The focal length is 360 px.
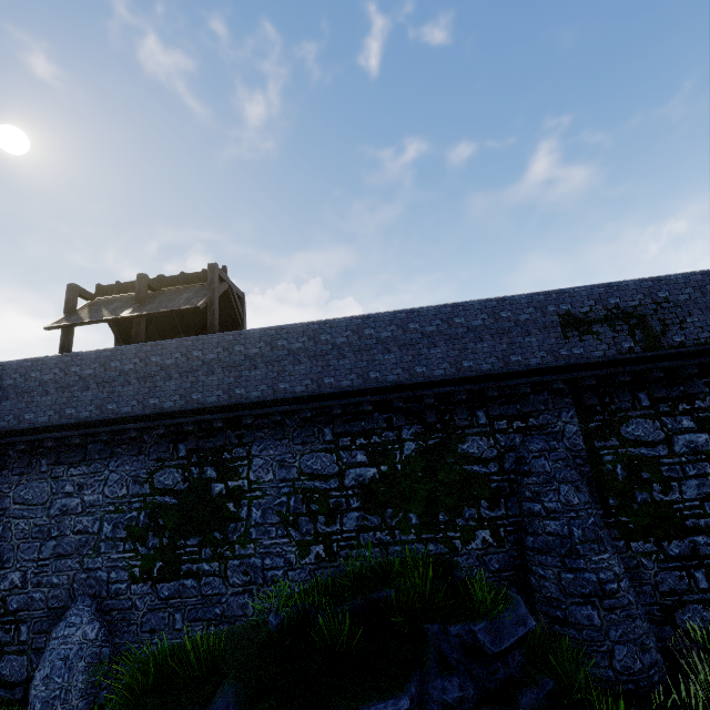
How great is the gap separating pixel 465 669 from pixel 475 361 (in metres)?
7.64

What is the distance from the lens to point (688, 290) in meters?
11.3

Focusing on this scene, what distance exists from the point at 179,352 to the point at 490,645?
11733mm

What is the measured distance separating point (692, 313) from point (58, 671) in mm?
21193

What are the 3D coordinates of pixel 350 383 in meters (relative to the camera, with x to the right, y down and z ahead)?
(-0.16, 0.92, 11.55)

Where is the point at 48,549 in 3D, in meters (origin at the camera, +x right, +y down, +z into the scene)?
(-10.02, 6.36, 11.59)

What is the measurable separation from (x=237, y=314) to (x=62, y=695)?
13.1 metres

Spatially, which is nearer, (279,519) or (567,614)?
(567,614)

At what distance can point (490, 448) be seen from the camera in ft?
36.5

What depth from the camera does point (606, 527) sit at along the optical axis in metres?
10.3

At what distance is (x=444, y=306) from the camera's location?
39.1 feet

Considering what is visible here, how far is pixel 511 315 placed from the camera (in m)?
11.6

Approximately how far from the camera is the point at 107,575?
11227 millimetres

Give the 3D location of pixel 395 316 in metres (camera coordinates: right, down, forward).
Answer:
(1.37, -1.29, 11.98)

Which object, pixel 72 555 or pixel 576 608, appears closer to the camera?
pixel 576 608

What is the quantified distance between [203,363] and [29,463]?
6983 millimetres

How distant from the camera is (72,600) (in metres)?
11.1

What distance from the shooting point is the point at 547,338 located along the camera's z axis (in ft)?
37.1

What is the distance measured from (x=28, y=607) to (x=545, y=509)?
16065 mm

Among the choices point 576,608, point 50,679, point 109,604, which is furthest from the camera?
point 109,604

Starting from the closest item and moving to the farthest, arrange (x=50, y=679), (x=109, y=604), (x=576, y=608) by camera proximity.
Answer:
(x=576, y=608), (x=50, y=679), (x=109, y=604)

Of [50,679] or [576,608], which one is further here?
[50,679]

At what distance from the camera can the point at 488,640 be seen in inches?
249
